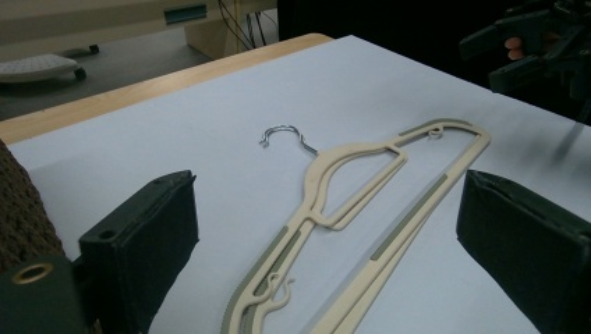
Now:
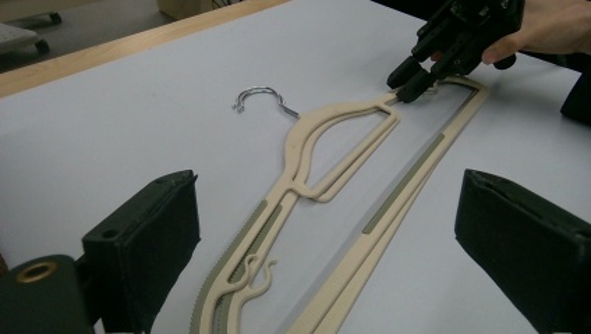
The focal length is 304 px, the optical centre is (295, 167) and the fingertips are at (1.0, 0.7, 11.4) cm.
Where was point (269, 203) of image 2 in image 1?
[290, 229]
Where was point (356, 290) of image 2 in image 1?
[363, 308]
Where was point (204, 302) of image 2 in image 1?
[232, 311]
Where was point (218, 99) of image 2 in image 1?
[246, 135]
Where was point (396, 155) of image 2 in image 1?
[403, 191]
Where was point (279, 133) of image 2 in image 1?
[299, 167]
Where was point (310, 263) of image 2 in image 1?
[323, 283]
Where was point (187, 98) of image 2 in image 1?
[219, 132]
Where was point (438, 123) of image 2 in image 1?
[442, 164]
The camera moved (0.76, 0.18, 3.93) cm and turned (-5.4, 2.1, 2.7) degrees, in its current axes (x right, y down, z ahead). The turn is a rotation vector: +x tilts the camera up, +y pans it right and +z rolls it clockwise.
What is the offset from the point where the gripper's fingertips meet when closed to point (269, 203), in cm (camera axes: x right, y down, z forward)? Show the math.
Same point in image 1: (290, 229)
Lens distortion: small
Without the rotation = (290, 229) rotated by (5.4, -2.1, -2.7) degrees = (281, 200)
Shift in x = 281 - 269 = 12 px
Pixels from centre = 281 - 295 = -14 px
Depth = (focal length * move right - pixels from centre * move ahead) / shift = (304 * 0.76 - (-14) * 3.93) / 12 = (231.04 - (-55.02)) / 12 = 286.06 / 12 = 23.8 cm
Right of the camera = (x - centre x) * depth / focal length = (269 - 295) * 23.8 / 304 = -2.0 cm
Down from the camera = (y - centre y) * depth / focal length = (203 - 167) * 23.8 / 304 = 2.8 cm
Offset = (right, down, depth) - fingertips = (-2.0, 2.8, 23.8) - (1.0, 0.7, 11.4) = (-3.0, 2.1, 12.4) cm
Would the fingertips close on that exact spot? no
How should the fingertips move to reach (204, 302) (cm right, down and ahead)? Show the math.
Same point in image 1: (232, 311)
Lens distortion: small
Without the rotation = (232, 311) rotated by (5.4, -2.1, -2.7) degrees = (229, 281)
Shift in x = 229 - 204 = 25 px
Pixels from centre = 229 - 295 = -66 px
Depth = (focal length * move right - pixels from centre * move ahead) / shift = (304 * 0.76 - (-66) * 3.93) / 25 = (231.04 - (-259.38)) / 25 = 490.42 / 25 = 19.6 cm
Right of the camera ≈ -6.0 cm
Down from the camera ≈ 8.8 cm
Offset = (right, down, depth) - fingertips = (-6.0, 8.8, 19.6) - (1.0, 0.7, 11.4) = (-7.0, 8.1, 8.2) cm
Would the fingertips close on that exact spot? no
